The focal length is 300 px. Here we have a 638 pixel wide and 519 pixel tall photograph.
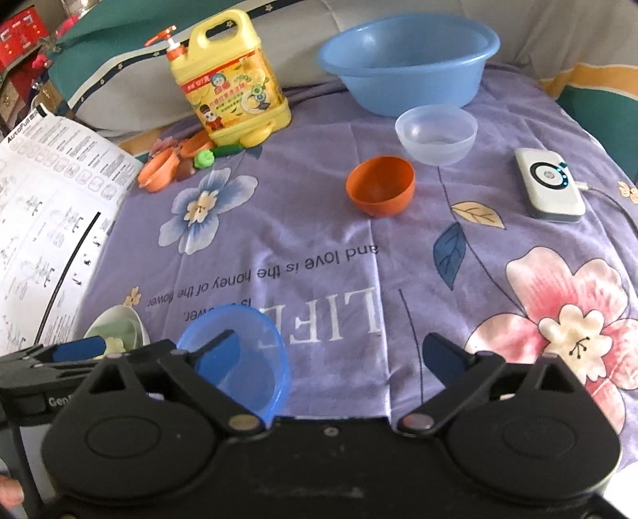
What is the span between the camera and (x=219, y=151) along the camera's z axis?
0.467 metres

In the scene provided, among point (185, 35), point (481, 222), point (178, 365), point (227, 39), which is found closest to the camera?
point (178, 365)

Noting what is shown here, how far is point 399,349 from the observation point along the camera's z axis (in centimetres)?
20.4

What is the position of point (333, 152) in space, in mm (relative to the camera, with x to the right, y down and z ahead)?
(5, -144, 367)

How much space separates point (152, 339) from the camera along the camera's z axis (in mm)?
283

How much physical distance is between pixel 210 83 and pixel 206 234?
0.247 meters

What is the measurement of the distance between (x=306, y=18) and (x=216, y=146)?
0.306m

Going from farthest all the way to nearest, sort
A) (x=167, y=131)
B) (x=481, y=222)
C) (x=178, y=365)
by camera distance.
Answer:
(x=167, y=131), (x=481, y=222), (x=178, y=365)

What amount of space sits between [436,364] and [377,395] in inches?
3.71

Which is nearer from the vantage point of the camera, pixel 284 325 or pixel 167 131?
pixel 284 325

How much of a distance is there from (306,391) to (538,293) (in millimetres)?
195

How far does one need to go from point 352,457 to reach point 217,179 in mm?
454

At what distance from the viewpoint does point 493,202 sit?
24.6 cm

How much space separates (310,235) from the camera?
11.66 inches

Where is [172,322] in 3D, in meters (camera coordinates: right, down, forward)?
(-0.173, 0.065, 0.288)

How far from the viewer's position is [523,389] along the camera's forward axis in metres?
0.061

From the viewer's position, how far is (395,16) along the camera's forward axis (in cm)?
38.9

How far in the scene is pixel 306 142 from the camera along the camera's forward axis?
1.324 ft

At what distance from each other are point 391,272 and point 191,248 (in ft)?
0.827

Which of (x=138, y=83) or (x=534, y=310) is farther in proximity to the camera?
(x=138, y=83)

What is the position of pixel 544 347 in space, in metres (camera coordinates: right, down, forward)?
(0.155, 0.061, 0.166)

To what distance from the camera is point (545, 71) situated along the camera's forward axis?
0.373 m

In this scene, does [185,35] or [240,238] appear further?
[185,35]
